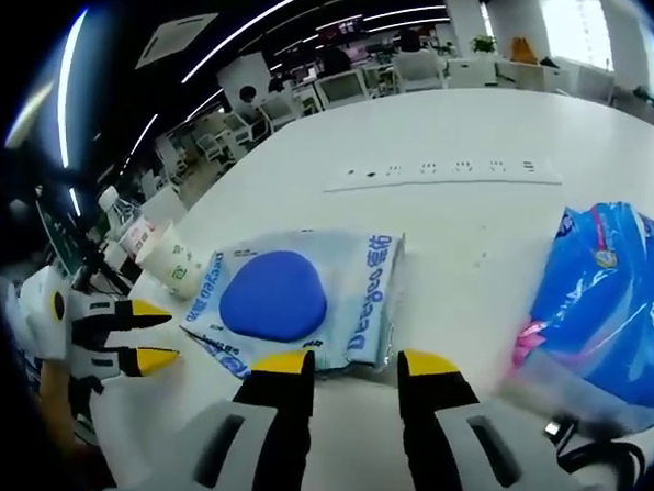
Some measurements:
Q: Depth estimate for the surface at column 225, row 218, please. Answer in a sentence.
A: In camera coordinates, the surface at column 225, row 218 has a depth of 38.7 cm.
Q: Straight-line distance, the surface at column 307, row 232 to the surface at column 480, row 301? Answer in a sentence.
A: The actual distance between the surface at column 307, row 232 and the surface at column 480, row 301 is close to 15.0 cm.
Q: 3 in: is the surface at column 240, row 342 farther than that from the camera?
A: yes
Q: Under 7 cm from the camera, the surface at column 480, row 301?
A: no
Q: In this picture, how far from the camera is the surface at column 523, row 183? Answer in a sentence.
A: Measured from the camera, the surface at column 523, row 183 is 17.4 cm away.
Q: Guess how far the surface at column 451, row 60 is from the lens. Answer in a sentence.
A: Along the camera's viewing axis, the surface at column 451, row 60 is 162.8 cm out.
